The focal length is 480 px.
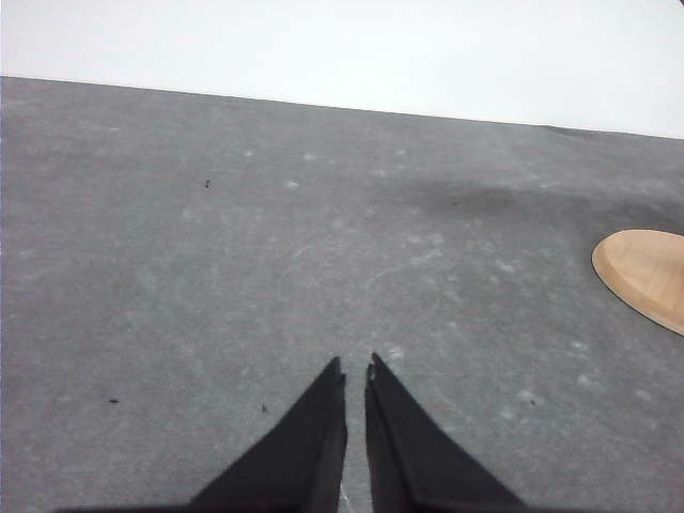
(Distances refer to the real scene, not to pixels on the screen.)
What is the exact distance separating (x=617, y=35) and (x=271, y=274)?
63.0 cm

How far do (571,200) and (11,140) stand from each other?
57.2 centimetres

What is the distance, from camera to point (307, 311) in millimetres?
316

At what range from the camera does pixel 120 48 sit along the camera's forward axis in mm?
639

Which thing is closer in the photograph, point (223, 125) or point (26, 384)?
point (26, 384)

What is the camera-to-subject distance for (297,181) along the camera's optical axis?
0.48 meters

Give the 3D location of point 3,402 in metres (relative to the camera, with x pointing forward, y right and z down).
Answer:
(0.232, -0.168, 0.070)

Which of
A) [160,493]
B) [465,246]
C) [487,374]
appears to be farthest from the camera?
[465,246]

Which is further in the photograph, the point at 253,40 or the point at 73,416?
the point at 253,40

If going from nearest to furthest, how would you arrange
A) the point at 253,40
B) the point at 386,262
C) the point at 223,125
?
the point at 386,262, the point at 223,125, the point at 253,40

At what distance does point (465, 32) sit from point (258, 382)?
585 mm

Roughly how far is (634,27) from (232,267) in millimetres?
665

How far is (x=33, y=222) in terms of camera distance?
0.36 metres

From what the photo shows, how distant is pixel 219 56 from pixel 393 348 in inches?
20.66

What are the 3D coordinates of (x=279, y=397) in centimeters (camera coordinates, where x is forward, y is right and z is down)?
(25.5, -4.0, 7.4)

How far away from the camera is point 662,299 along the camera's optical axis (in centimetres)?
36.0

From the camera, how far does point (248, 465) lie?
0.08 m

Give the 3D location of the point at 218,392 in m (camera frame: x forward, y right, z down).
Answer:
(0.253, -0.071, 0.071)

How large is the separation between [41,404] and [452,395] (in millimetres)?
209

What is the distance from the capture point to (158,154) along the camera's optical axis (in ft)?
1.61

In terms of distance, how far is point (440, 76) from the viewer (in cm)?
69.3

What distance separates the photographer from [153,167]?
46.4cm

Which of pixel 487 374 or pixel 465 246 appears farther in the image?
pixel 465 246
